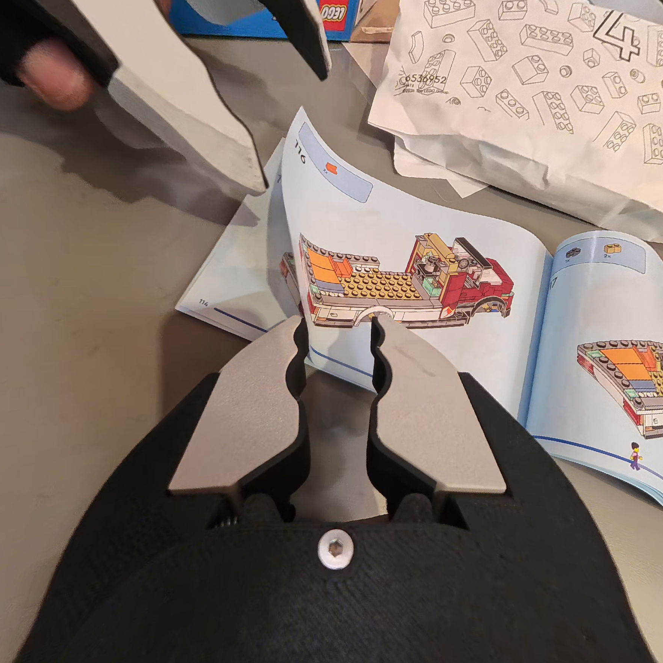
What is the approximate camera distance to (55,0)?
3.10 inches

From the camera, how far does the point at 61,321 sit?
0.481 feet

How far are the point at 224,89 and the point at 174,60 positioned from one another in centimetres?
13.0

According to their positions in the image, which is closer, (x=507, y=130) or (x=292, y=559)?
(x=292, y=559)

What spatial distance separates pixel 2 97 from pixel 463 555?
0.956 ft

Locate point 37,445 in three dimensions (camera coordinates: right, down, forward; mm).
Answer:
(-122, 48, 130)

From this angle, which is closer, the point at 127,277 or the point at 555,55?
the point at 127,277

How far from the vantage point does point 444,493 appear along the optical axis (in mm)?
60

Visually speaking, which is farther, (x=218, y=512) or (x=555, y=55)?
(x=555, y=55)

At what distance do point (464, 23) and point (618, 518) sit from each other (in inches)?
11.81

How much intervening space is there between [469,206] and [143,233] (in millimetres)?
199

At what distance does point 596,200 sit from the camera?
0.621 ft

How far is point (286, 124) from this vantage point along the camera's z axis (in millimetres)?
201

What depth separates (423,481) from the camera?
6.3 cm

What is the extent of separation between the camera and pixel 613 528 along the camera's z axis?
15.1 cm

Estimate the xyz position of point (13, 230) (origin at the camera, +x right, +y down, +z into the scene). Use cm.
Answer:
(-15.5, -4.9, 15.6)

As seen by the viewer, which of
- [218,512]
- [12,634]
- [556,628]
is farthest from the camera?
[12,634]

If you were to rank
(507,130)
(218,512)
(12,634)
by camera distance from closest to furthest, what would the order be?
1. (218,512)
2. (12,634)
3. (507,130)

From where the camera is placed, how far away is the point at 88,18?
8.3cm

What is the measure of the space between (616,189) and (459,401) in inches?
7.87

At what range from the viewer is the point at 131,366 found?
14.5cm

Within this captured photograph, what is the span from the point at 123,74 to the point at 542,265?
21.9 centimetres

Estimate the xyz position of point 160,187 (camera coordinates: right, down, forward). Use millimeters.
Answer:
(-94, -79, 175)
